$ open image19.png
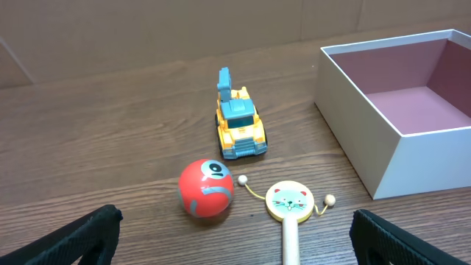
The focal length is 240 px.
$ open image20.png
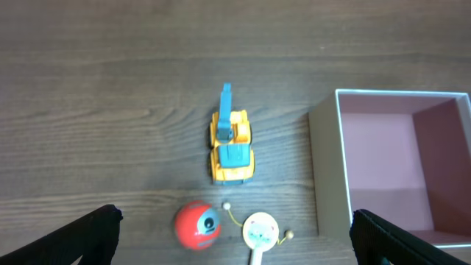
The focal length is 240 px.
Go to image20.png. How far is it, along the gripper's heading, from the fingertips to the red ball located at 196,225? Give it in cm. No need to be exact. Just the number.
13
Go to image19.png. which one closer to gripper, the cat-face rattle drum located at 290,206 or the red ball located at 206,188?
red ball
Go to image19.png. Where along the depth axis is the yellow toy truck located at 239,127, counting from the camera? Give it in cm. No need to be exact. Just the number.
29
